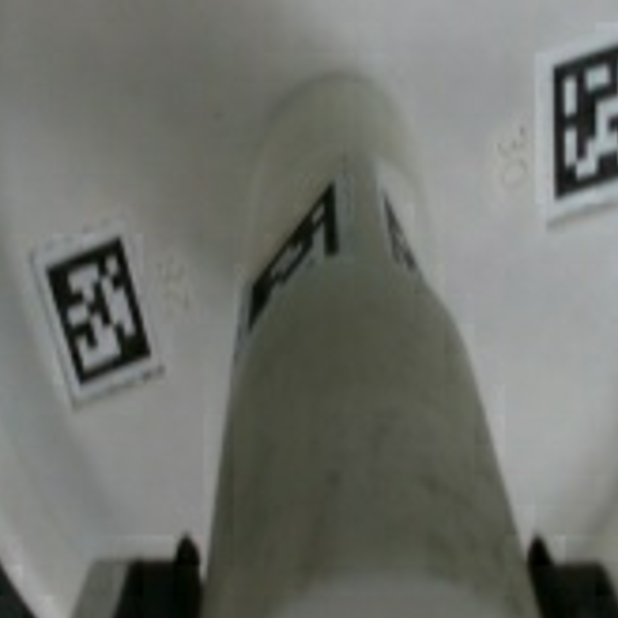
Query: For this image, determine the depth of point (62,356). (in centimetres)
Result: 16.1cm
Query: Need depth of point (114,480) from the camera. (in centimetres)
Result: 17.2cm
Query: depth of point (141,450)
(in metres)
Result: 0.169m
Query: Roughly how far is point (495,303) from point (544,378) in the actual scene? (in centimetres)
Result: 2.0cm
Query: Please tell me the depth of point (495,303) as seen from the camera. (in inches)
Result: 6.0in
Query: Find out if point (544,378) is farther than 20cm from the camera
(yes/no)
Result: No
